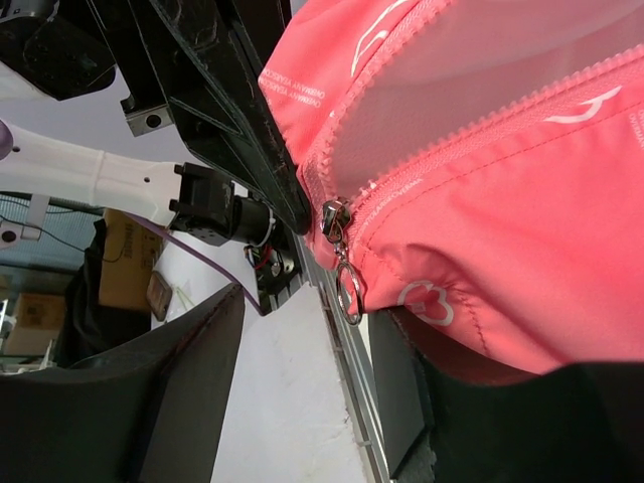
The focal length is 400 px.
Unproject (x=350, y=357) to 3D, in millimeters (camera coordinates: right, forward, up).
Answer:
(28, 393, -110)

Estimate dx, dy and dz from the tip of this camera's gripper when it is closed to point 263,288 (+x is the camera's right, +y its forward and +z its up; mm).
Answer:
(-76, 400, -40)

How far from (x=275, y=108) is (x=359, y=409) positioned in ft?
1.031

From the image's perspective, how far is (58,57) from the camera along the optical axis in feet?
0.757

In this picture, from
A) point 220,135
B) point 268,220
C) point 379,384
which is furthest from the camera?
point 268,220

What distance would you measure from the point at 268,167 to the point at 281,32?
0.048 metres

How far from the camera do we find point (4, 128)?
0.383 metres

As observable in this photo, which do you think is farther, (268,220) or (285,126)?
(268,220)

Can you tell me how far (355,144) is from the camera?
4.96 inches

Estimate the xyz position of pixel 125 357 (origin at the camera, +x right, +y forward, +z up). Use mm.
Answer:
(-39, 77, -22)

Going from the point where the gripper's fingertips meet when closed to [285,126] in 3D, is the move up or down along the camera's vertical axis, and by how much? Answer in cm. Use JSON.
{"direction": "up", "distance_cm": 5.7}

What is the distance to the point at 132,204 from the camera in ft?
1.453

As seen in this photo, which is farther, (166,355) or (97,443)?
(166,355)

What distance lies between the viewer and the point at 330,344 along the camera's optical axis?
16.52 inches

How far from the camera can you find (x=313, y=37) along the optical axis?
0.407 ft

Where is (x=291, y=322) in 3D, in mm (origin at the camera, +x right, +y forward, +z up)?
(-38, 486, -92)

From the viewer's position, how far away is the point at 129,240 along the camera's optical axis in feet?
3.492

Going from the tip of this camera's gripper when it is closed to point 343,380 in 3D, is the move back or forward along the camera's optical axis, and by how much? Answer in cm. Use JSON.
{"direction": "forward", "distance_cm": 24.2}

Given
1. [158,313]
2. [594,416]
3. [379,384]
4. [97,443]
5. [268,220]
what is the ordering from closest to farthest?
[594,416]
[97,443]
[379,384]
[268,220]
[158,313]

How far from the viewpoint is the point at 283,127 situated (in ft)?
0.436

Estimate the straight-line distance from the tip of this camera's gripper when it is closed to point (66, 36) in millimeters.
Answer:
202

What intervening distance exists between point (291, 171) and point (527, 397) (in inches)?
4.19

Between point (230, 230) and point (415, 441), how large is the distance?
1.527 ft

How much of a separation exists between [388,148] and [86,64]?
0.212m

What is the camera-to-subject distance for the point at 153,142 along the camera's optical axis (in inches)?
29.96

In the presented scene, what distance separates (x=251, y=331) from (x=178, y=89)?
446mm

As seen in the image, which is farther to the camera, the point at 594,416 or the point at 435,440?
the point at 435,440
